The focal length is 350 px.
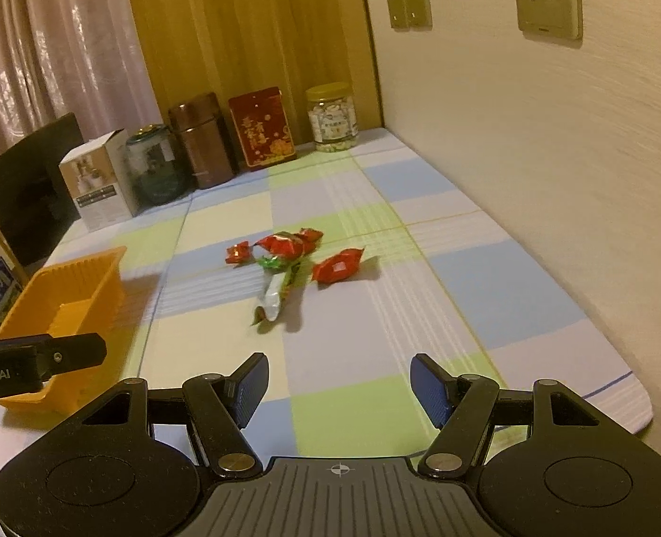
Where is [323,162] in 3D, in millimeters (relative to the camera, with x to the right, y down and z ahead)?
(-14, -214, 695)

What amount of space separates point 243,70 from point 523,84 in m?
0.60

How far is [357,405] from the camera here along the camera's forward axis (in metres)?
0.27

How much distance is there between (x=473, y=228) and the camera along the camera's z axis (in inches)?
17.12

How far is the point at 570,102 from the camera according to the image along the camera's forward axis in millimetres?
237

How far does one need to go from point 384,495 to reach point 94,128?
6.233 feet

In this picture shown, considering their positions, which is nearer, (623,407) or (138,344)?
(623,407)

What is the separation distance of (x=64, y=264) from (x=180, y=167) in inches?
13.47

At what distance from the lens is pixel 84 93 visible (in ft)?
4.11

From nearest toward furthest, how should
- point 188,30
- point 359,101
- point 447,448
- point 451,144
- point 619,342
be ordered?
point 447,448, point 619,342, point 451,144, point 188,30, point 359,101

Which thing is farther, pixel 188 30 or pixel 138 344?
pixel 188 30

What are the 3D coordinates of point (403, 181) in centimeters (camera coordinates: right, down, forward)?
(12.1, -14.5, 57.0)

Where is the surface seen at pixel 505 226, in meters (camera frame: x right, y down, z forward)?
(0.230, -0.057, 0.423)

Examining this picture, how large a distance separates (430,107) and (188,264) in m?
0.47

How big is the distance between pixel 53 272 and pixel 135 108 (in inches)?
50.78

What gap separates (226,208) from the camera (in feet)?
2.03

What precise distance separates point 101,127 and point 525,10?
177.1 cm

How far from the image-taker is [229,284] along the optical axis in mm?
441

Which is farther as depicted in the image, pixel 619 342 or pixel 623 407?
pixel 619 342

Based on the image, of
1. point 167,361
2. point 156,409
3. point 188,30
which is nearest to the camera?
point 156,409

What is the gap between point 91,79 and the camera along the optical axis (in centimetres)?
120.8

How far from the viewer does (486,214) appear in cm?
45.3

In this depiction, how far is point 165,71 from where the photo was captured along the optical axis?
63.8 centimetres
